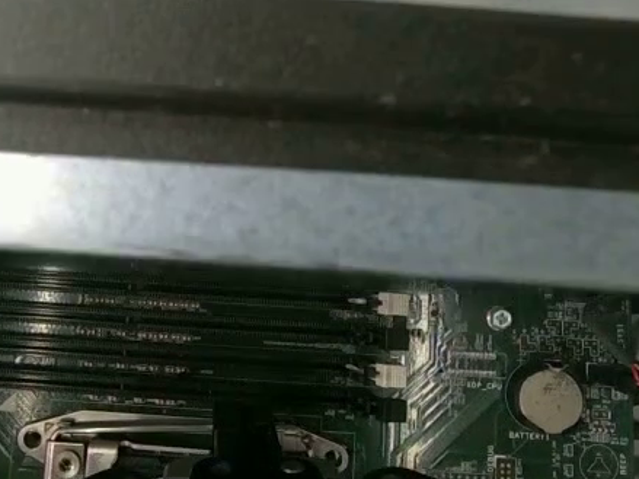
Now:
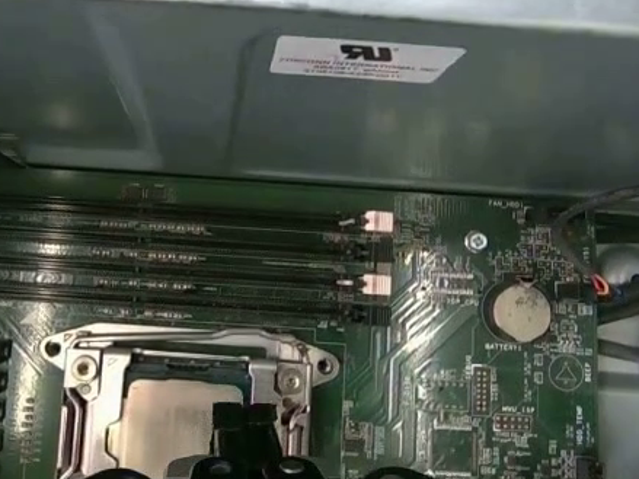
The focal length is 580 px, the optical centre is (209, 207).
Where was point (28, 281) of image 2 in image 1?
[5, 363]
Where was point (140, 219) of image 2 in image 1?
[128, 294]
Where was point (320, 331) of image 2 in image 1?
[328, 418]
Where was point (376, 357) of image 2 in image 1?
[389, 448]
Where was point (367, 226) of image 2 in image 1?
[380, 308]
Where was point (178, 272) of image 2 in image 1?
[170, 355]
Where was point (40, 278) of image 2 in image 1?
[18, 360]
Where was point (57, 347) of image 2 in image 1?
[37, 437]
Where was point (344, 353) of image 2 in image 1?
[353, 442]
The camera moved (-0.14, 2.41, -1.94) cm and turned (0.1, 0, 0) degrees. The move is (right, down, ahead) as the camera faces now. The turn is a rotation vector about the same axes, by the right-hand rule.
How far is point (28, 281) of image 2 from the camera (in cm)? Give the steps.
Match in image 1: (5, 363)
Lens distortion: small
Corrected for the turn = (5, 363) rotated by (-0.1, 0, 0) degrees = (5, 364)
Parallax in y = 364 - 281 = 83 px
Pixels from centre = 364 - 207 = 157 px
Depth = (focal length * move down - pixels from centre * move ahead) / parallax = (580 * 2.41 - 157 * (-1.94)) / 83 = (1397.8 - (-304.58)) / 83 = 1702.38 / 83 = 20.5 cm
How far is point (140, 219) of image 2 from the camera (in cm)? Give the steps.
Match in image 1: (128, 294)
Lens distortion: small
Corrected for the turn = (128, 294) rotated by (-0.1, 0, 0) degrees = (128, 295)
Parallax in y = 295 - 219 = 76 px
Pixels from centre = 295 - 207 = 88 px
Depth = (focal length * move down - pixels from centre * move ahead) / parallax = (580 * 2.41 - 88 * (-1.94)) / 76 = (1397.8 - (-170.72)) / 76 = 1568.52 / 76 = 20.6 cm
